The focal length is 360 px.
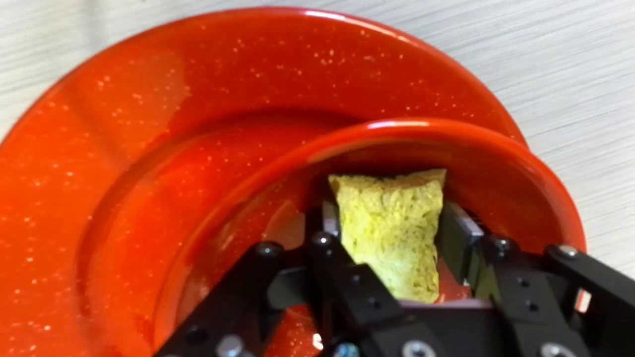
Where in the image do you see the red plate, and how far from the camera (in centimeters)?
[297,59], 13.5 centimeters

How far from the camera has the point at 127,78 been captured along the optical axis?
129 millimetres

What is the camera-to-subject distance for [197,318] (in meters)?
0.09

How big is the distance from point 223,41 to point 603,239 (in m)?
0.23

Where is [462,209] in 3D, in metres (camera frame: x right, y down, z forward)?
(0.061, 0.013, 0.152)

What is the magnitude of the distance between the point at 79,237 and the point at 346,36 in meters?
0.13

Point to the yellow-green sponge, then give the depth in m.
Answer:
(392, 233), 0.153 m

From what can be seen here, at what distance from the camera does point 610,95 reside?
6.95 inches

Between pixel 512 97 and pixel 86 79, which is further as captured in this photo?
pixel 512 97

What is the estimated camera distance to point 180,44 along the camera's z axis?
0.13 m

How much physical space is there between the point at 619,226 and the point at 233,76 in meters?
0.23

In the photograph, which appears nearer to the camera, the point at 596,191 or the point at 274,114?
the point at 274,114

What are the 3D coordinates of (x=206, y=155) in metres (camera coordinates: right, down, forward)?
(-0.046, -0.010, 0.151)

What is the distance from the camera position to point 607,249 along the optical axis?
21.7 centimetres

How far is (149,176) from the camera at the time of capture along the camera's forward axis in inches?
5.90

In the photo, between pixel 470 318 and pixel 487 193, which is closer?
pixel 470 318

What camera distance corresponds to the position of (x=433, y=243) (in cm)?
15.6

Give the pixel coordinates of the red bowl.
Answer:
(516,195)

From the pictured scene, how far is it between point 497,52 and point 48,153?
7.25 inches

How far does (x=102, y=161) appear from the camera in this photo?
0.14m
